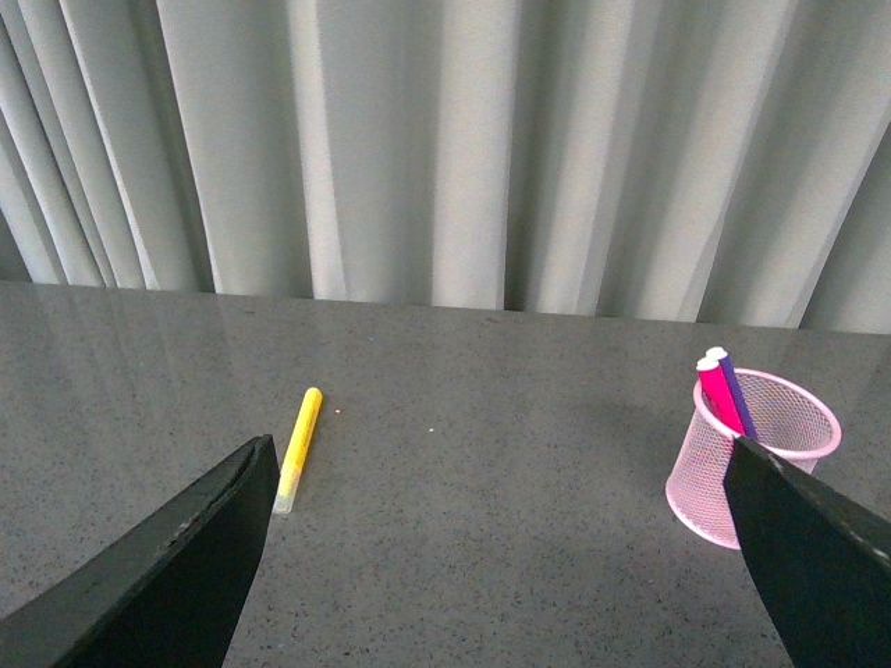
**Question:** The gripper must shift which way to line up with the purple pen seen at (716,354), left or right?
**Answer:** right

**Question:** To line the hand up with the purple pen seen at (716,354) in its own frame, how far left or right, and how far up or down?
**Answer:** right 6.9 inches, then down 5.0 inches

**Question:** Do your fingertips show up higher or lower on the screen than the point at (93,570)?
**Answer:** higher

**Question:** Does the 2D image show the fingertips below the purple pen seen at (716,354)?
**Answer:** yes

